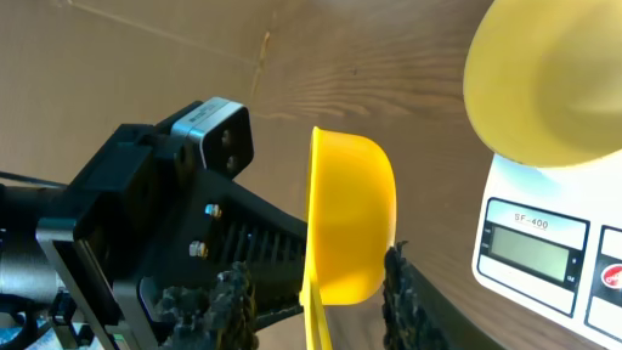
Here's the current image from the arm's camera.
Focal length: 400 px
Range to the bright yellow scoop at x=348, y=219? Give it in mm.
about 116 millimeters
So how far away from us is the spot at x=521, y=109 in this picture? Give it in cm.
about 22.9 centimeters
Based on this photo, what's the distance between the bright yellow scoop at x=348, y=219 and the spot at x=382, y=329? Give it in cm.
about 30.0 centimeters
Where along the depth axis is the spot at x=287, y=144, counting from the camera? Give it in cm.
about 68.4 centimeters
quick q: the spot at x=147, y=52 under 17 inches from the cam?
no
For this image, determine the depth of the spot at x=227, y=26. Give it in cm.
about 88.9 centimeters
